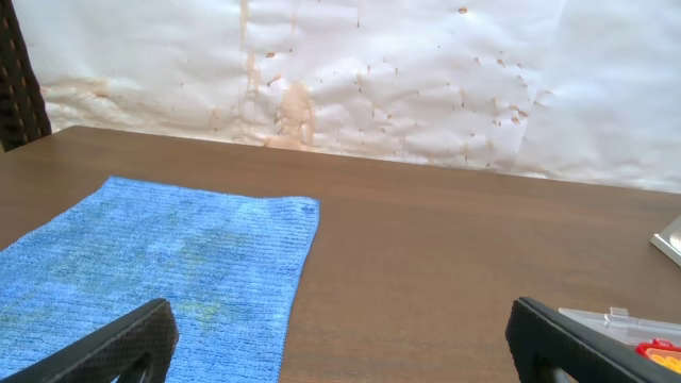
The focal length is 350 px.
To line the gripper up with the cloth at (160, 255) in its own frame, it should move 193 mm left and 143 mm down.
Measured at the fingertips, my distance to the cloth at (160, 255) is 316 mm.
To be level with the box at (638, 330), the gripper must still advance 175 mm.
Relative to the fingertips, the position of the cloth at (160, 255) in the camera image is higher.
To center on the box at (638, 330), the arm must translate right.
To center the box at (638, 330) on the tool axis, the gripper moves 274 mm right and 183 mm down.
